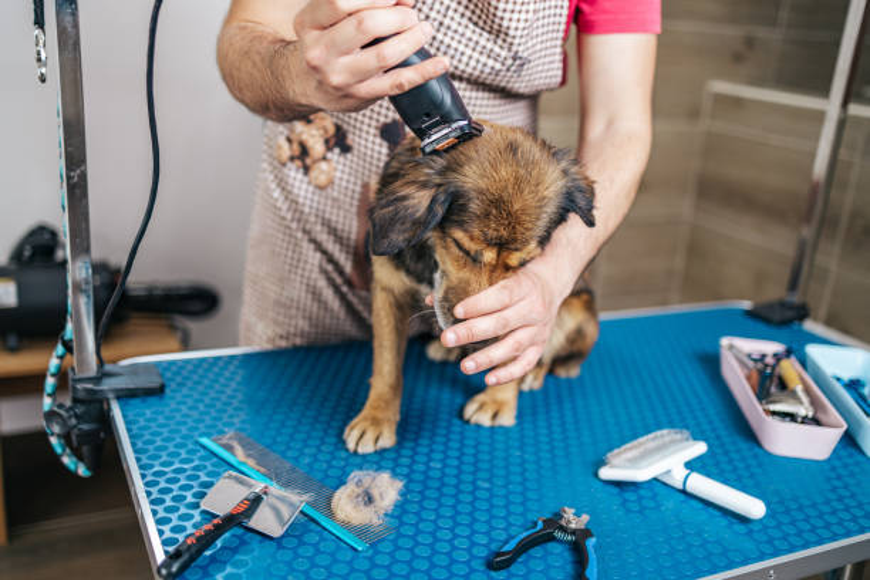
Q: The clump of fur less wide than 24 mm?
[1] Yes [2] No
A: [2]
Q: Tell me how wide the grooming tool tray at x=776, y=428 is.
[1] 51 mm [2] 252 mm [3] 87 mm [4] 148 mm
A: [3]
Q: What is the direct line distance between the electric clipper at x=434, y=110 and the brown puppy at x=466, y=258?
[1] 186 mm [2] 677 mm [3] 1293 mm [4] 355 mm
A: [1]
